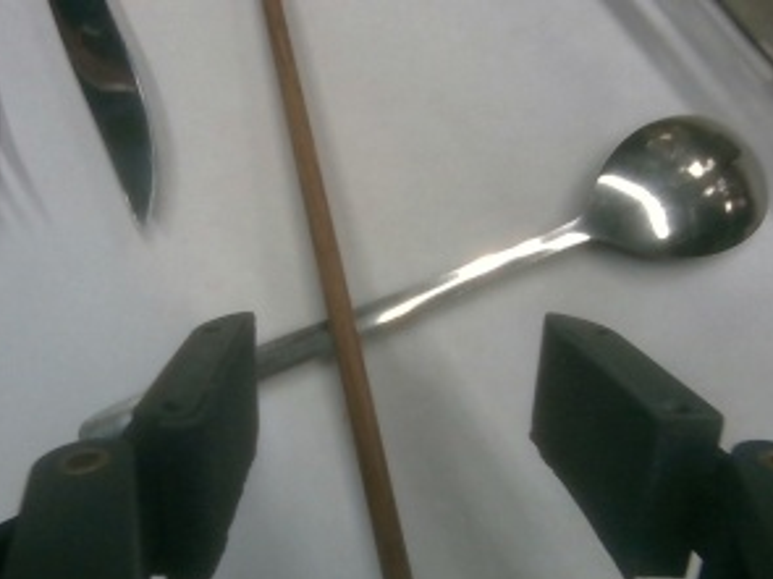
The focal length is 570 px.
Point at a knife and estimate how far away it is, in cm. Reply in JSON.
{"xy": [90, 32], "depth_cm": 15.4}
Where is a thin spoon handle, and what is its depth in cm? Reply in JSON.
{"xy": [302, 347], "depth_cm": 14.1}
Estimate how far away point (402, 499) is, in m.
0.135
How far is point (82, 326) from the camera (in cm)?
14.3
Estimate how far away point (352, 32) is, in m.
0.157
